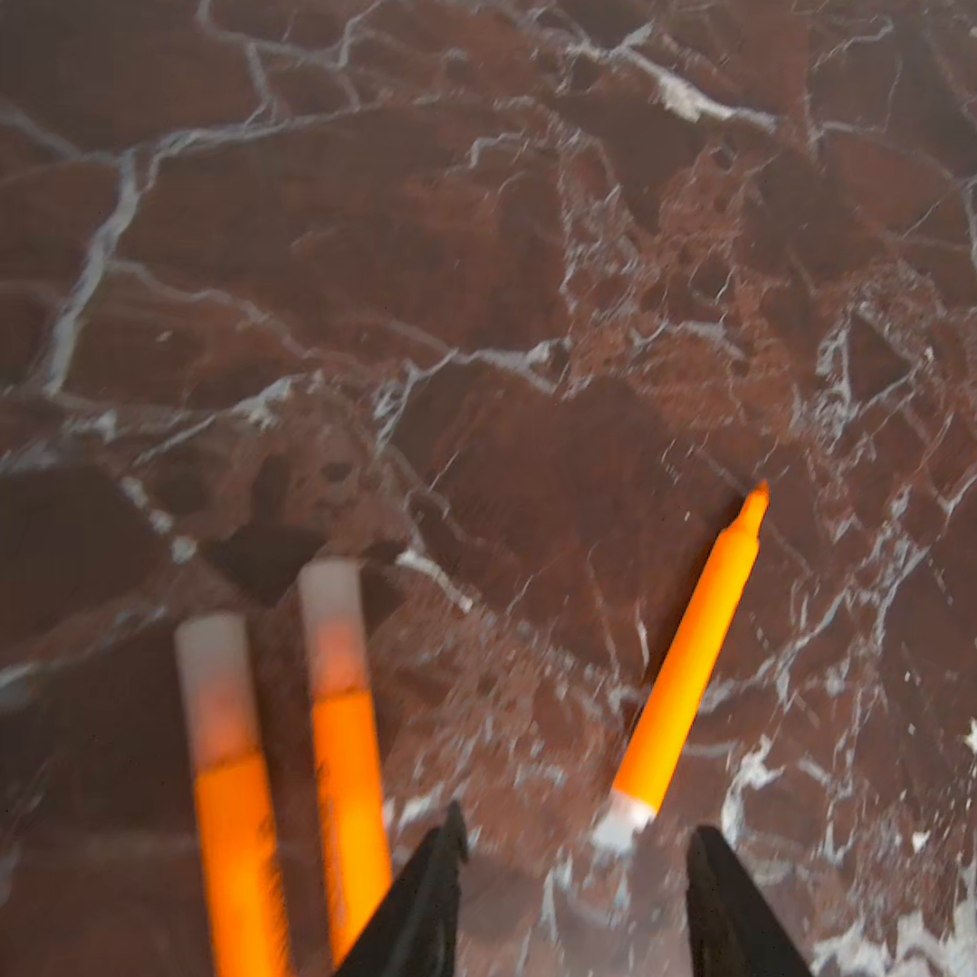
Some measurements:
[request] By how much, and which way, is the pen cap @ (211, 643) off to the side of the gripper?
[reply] It's 9.3 cm to the left.
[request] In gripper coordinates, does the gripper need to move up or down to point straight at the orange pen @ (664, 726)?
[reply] You'd move down.
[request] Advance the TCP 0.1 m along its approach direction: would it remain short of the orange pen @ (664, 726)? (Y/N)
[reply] N
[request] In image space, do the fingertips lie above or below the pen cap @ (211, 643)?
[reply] In the image, the fingertips are below the pen cap @ (211, 643).
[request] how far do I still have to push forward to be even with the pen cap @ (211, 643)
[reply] Roughly 6.8 cm.
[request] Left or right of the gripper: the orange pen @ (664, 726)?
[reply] Right for the orange pen @ (664, 726).
